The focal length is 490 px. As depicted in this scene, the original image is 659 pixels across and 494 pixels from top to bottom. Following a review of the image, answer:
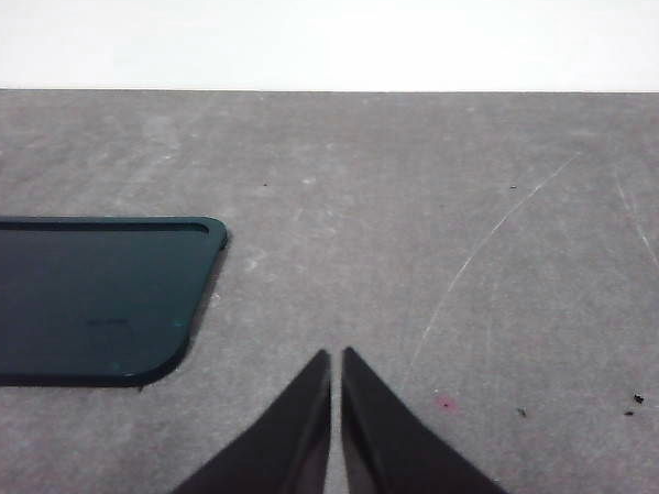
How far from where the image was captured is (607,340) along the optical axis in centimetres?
28.7

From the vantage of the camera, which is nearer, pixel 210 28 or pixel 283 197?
pixel 283 197

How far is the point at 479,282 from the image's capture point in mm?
334

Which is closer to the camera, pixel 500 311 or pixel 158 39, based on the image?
pixel 500 311

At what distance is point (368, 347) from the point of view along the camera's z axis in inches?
11.23

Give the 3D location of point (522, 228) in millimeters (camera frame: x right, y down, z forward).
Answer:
(151, -15, 390)

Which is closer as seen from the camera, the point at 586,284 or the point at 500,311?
the point at 500,311

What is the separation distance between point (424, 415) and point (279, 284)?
0.436 feet

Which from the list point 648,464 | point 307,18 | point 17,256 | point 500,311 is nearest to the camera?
point 648,464

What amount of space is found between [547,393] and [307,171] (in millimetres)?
301

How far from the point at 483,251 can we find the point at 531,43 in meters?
0.406

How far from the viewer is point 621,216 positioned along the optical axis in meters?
0.405

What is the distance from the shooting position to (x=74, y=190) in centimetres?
44.8

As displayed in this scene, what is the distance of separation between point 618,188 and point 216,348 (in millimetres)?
378

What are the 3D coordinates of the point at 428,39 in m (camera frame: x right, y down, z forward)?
(0.127, -0.268, 0.640)

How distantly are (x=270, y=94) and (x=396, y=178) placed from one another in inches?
11.81

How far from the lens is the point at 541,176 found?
1.534 feet

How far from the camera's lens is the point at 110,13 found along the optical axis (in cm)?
64.3

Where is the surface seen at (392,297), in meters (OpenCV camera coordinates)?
(0.041, 0.033, 0.321)

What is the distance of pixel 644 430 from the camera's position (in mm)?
237

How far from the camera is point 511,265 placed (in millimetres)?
349

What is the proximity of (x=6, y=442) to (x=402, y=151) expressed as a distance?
414 millimetres

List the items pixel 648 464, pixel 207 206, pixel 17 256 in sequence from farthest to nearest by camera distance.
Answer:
pixel 207 206
pixel 17 256
pixel 648 464
